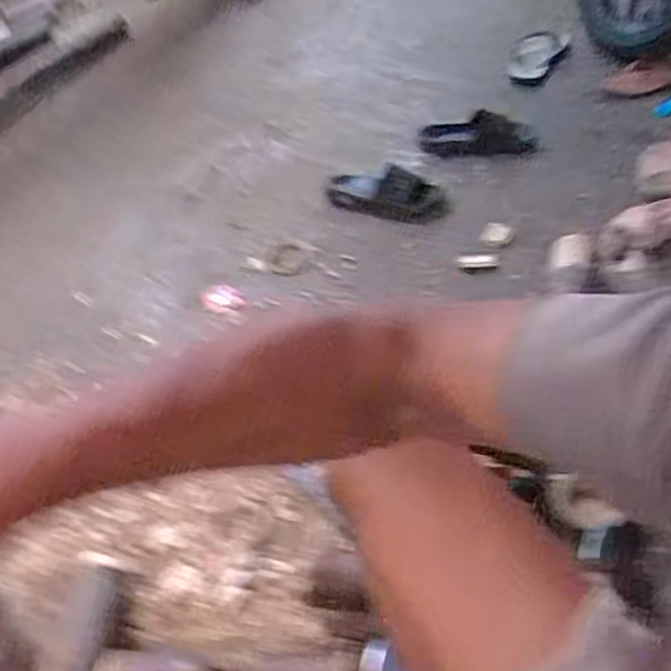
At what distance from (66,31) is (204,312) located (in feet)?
5.049

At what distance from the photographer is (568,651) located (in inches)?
20.22

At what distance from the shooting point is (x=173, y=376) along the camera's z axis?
4.081 ft

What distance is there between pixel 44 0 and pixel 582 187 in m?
1.851

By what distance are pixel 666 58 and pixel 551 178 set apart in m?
0.461

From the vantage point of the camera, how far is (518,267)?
1266 mm

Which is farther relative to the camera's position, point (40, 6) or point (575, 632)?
point (40, 6)

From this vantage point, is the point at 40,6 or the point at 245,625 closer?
the point at 245,625

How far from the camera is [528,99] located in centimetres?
160.1

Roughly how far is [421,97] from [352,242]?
2.303 ft

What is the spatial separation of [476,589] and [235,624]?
0.445m

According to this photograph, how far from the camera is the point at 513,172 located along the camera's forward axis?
1.440 m

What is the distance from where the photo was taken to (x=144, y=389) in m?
1.236

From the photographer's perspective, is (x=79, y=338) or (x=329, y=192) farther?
(x=329, y=192)

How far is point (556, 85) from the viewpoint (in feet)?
5.267

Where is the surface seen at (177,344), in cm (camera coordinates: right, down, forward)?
(-28.3, 1.7, 125.3)

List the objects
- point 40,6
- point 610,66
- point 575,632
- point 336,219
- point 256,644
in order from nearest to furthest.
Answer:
1. point 575,632
2. point 256,644
3. point 336,219
4. point 610,66
5. point 40,6

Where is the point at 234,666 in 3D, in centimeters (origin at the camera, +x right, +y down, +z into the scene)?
(-11.8, 38.9, 82.2)

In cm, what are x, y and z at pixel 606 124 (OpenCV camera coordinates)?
(57.2, -44.5, 147.7)

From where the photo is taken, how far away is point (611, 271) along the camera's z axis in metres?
1.164

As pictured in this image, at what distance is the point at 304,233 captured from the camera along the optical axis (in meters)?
1.395

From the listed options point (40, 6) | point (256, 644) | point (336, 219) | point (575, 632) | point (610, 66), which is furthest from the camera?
point (40, 6)

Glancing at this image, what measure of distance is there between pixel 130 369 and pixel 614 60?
4.098ft
